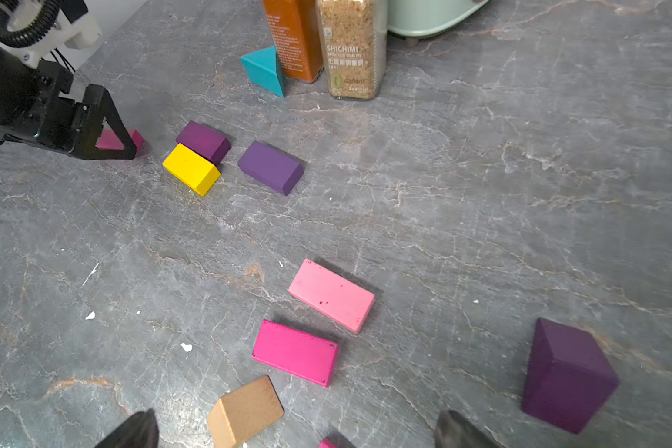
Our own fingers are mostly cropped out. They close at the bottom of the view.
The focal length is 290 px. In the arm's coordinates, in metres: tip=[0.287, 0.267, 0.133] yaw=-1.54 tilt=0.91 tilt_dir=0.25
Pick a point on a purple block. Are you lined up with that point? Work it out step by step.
Purple block: pixel (573, 378)
Where the gripper would land if lowered straight down: (344, 410)
Gap right in the image ≈ 0.128 m
Gap up in the image ≈ 0.018 m
Image right, in the arm's axes = (cos(yaw), sin(yaw)) = (cos(-1.54), sin(-1.54)) = (0.031, -1.000)
Image up, in the arm's axes = (-sin(yaw), cos(yaw)) = (1.000, 0.031)
Move = gap right × image right + gap up × image up = 0.128 × (0.031, -1.000) + 0.018 × (1.000, 0.031) = (0.022, -0.127) m
New position = tip + move = (0.287, 0.267) + (0.022, -0.127) = (0.309, 0.140) m
Length of the move = √(0.022² + (-0.127)²) = 0.129 m
Lined up (within 0.02 m)? 0.129 ≥ 0.02, so no
